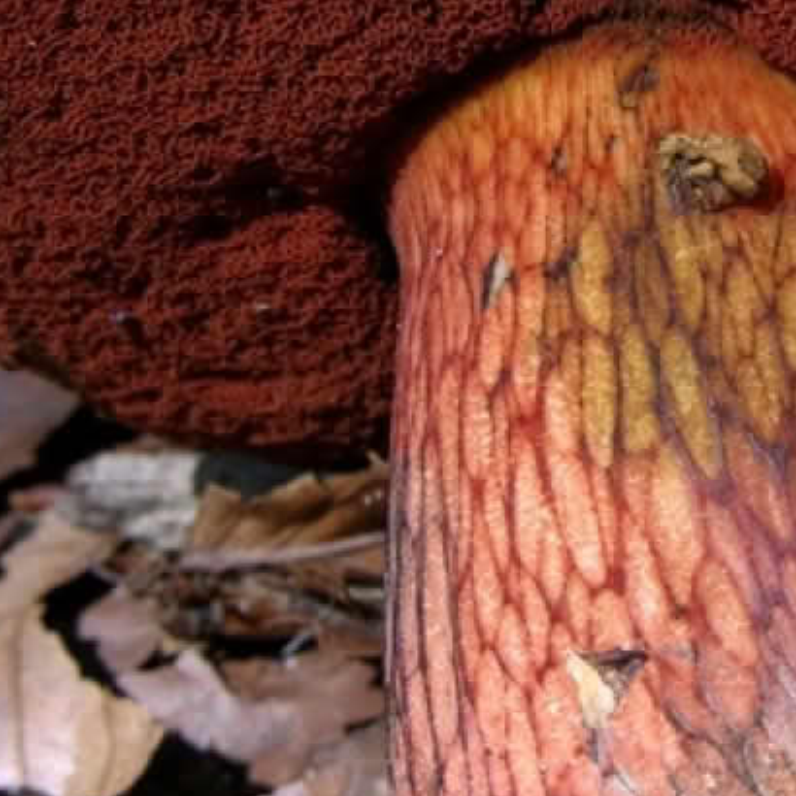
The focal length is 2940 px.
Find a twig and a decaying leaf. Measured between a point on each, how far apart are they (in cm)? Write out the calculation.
Twig: pixel (278, 554), depth ≈ 31.9 cm
Decaying leaf: pixel (37, 684), depth ≈ 30.8 cm
Gap across the image ≈ 2.7 cm
Depth gap = 31.9 − 30.8 = 1.1 cm
Distance = √(gap across the image² + depth gap²) = √(2.7² + 1.1²) = 2.9 cm
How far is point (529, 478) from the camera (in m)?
0.266
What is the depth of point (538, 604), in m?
0.262
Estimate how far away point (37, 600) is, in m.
0.320
